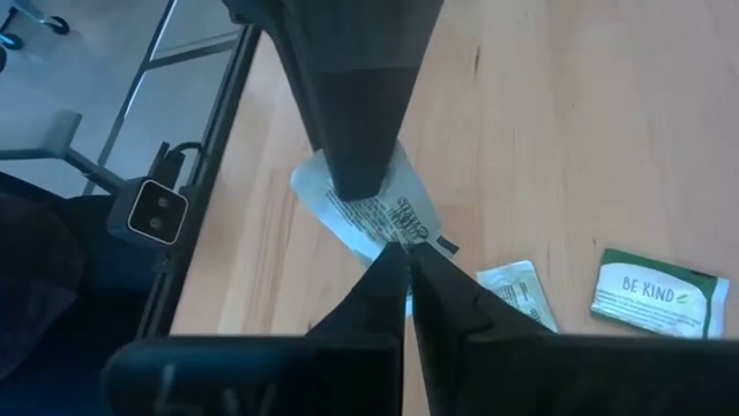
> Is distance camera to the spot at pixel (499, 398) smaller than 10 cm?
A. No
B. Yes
B
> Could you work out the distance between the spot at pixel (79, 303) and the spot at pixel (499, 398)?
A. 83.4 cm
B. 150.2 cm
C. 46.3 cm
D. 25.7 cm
A
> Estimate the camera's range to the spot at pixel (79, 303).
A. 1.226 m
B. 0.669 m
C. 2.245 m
B
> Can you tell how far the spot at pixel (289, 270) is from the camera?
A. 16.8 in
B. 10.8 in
B
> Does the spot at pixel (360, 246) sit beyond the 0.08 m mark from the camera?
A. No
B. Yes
B
